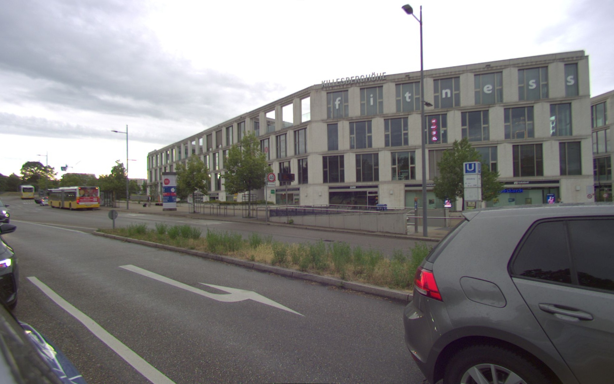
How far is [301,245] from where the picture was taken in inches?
455

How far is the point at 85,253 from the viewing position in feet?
28.6

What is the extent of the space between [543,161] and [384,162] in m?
16.1

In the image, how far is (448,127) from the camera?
118 ft

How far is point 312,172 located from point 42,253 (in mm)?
33288

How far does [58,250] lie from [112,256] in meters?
2.31

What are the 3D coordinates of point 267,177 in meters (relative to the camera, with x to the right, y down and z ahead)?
(-2.33, -0.87, 21.32)

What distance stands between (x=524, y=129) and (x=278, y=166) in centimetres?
3012

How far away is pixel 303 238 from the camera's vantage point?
47.1 feet

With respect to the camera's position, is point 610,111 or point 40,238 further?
point 610,111

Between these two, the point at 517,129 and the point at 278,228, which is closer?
the point at 278,228

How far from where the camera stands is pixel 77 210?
40.2 meters

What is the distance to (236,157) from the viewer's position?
23.9 meters

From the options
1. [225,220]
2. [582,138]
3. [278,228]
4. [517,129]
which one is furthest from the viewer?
[517,129]

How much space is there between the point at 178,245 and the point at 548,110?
38.9 meters

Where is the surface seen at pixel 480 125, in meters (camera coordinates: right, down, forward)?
(19.72, -7.05, 35.32)

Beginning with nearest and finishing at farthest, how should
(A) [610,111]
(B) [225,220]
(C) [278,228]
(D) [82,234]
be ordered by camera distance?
(D) [82,234] < (C) [278,228] < (B) [225,220] < (A) [610,111]

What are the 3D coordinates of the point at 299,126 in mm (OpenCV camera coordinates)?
(-422, -8299, 42639)

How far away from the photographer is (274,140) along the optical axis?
47.1 metres

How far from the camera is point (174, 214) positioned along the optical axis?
30736 mm

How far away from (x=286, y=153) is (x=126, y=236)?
3502cm

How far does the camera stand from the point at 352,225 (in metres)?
16.9

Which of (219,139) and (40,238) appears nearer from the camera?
(40,238)
